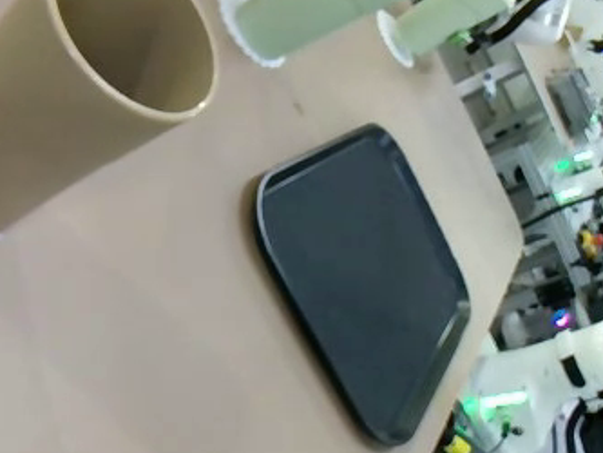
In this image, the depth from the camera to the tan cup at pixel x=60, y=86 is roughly 21.5 centimeters.
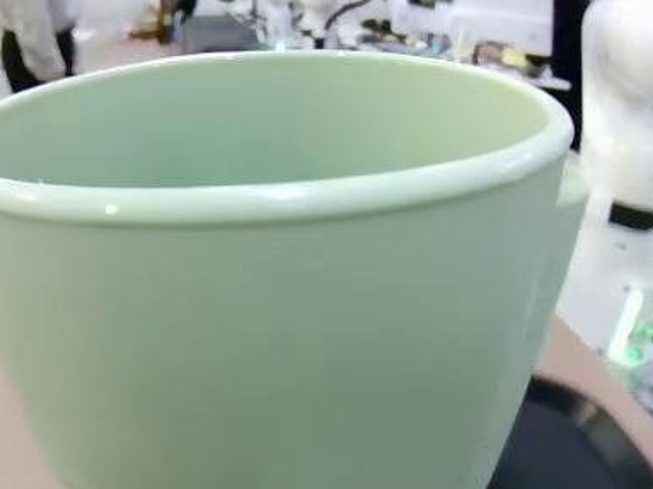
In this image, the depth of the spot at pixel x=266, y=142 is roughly 12.3 centimeters.
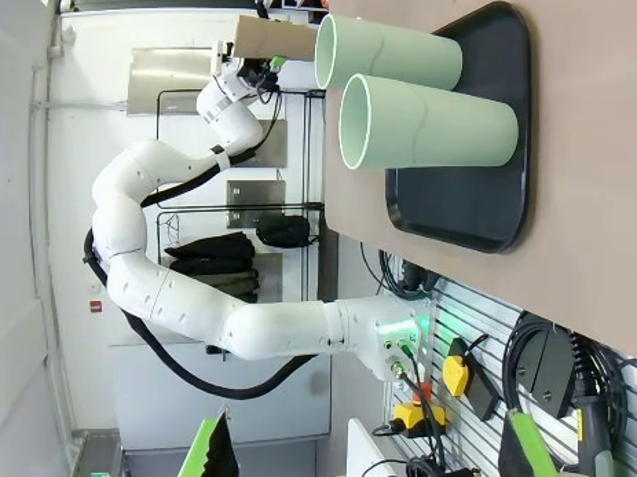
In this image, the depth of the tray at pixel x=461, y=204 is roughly 56.7 centimeters.
